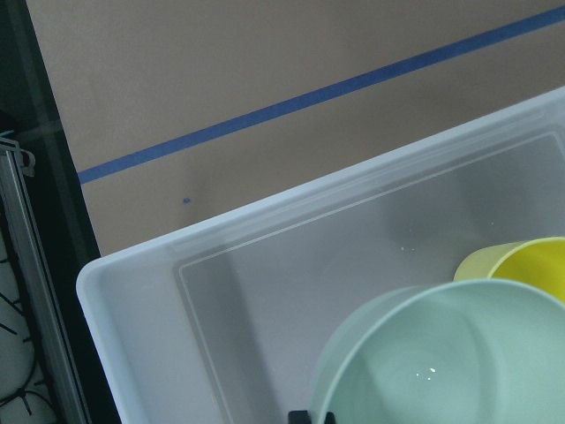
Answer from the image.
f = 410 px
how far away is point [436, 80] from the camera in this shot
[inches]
about 12 inches
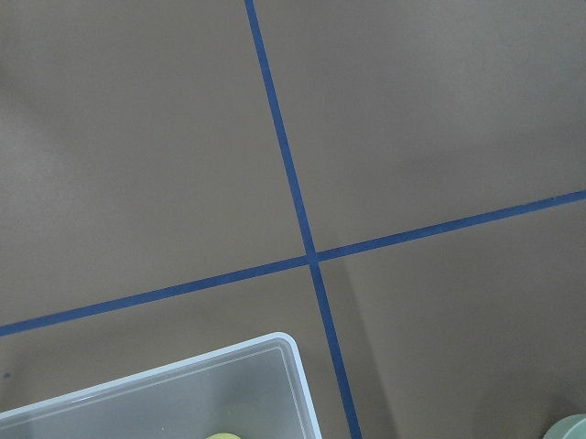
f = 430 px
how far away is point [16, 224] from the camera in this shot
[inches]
about 18 inches
